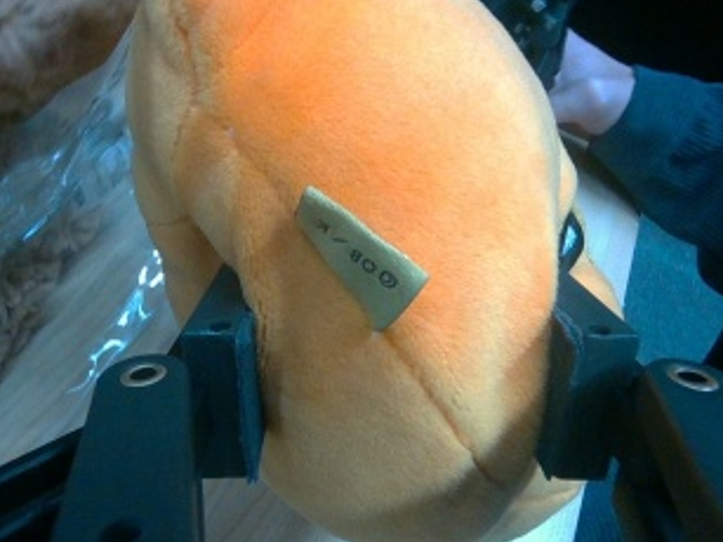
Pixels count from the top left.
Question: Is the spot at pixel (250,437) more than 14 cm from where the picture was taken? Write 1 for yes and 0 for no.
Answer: 0

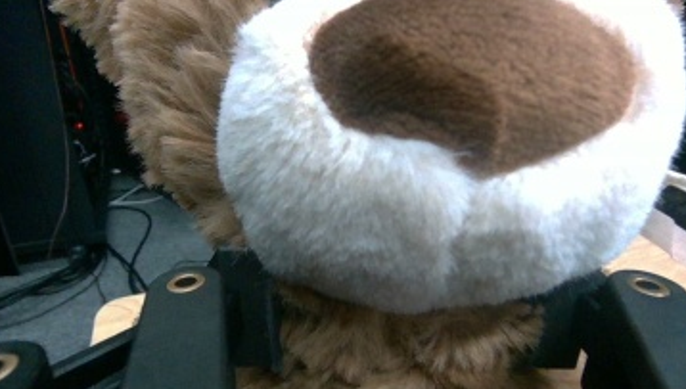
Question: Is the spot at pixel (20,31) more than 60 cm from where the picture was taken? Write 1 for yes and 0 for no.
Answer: 1

